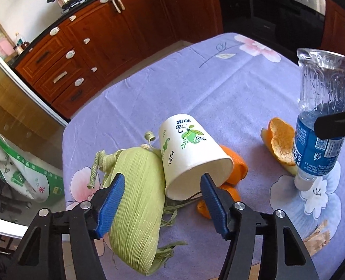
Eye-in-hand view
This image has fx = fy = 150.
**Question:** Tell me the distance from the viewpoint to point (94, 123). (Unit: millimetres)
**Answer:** Close to 288 millimetres.

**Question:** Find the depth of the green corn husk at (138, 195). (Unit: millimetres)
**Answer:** I'd say 121 millimetres.

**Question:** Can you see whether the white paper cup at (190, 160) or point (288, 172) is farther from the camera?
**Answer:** point (288, 172)

